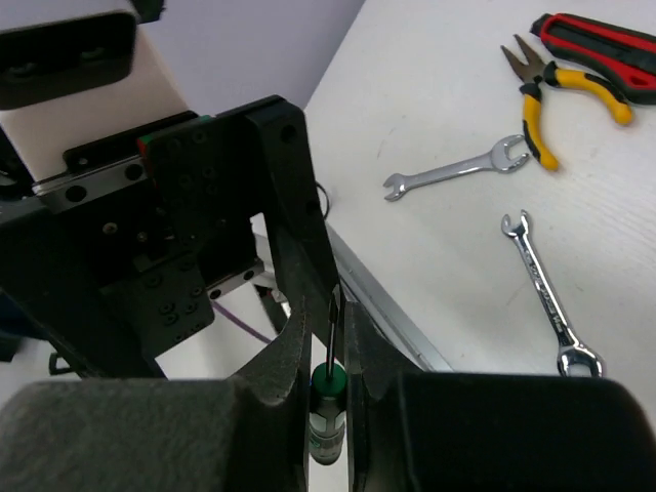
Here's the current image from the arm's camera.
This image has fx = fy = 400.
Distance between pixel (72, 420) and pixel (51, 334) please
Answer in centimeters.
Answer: Around 11.5 cm.
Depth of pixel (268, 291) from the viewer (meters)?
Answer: Roughly 0.608 m from the viewpoint.
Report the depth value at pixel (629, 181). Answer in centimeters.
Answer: The depth is 28.4 cm.
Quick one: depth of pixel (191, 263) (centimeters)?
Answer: The camera is 17.6 cm from pixel (191, 263).
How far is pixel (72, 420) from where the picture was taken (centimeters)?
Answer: The depth is 3.3 cm.
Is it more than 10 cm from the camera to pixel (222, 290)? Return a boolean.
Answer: True
